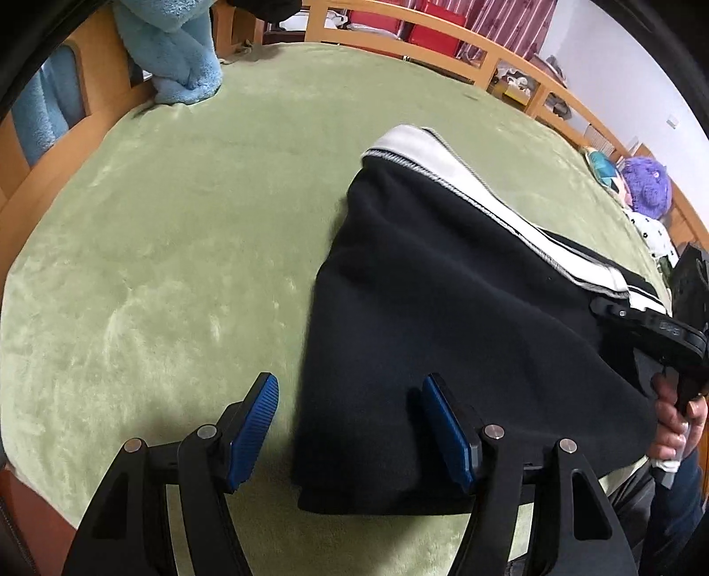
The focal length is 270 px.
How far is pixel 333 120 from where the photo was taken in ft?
1.01

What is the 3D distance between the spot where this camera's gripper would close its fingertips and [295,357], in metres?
0.03

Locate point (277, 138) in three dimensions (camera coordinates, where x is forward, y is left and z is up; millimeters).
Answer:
(259, 83, 191)

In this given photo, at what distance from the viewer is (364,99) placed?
1.248ft

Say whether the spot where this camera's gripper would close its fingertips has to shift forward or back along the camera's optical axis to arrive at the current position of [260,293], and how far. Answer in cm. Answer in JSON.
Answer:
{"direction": "forward", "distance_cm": 3.1}

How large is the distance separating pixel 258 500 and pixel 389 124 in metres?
0.44

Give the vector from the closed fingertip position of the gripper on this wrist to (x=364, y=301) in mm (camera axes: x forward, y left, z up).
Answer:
(11, -8, 38)

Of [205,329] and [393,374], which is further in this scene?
[205,329]

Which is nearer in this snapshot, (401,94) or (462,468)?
(462,468)

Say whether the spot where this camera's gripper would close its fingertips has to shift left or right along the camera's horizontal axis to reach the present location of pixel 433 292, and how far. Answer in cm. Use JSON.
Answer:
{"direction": "right", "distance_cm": 4.4}

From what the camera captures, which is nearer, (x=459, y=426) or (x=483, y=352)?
(x=459, y=426)

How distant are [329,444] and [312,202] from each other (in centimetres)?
18.1

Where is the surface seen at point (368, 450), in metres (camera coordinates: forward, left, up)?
(0.096, -0.007, -0.056)

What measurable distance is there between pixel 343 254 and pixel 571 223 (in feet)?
1.44

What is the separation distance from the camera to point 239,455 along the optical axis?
0.07 metres

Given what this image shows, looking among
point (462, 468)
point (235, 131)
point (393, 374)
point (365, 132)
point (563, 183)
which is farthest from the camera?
point (563, 183)

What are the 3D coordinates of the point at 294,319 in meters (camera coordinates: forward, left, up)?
(0.157, 0.033, -0.007)

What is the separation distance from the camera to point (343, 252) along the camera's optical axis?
157 millimetres

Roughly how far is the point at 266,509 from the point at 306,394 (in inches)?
2.54

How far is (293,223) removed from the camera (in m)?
0.20

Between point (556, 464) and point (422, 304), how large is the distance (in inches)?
3.95

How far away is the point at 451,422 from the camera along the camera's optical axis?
7.7 cm

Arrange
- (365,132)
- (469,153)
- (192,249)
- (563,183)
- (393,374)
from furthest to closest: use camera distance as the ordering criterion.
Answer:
(563,183)
(469,153)
(365,132)
(192,249)
(393,374)

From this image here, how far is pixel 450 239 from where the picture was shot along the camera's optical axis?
0.553ft

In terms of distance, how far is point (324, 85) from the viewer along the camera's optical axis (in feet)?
1.30

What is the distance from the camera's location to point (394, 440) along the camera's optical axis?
0.10m

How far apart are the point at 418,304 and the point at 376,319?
0.02m
